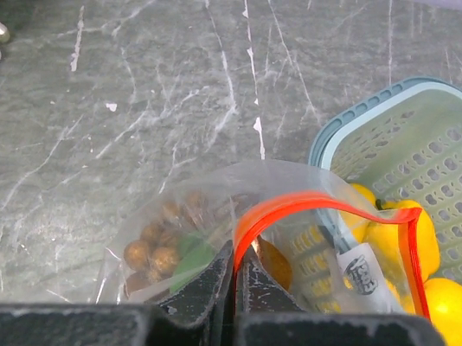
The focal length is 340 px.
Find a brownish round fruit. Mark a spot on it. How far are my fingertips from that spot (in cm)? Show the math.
Where the fingertips would meet: pixel (256, 252), depth ~ 14.9 cm
Brownish round fruit: pixel (136, 253), depth ~ 32.5 cm
Ahead = object depth - fingertip depth = 32.5 - 14.9 = 17.6 cm
Right of the fingertips ~ -11.4 cm
Down from the fingertips ~ 2.3 cm
Distance = sqrt(ahead**2 + right**2 + down**2) = sqrt(17.6**2 + (-11.4)**2 + 2.3**2) = 21.1 cm
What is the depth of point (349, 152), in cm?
30.5
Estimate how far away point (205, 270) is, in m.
0.11
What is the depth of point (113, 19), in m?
0.44
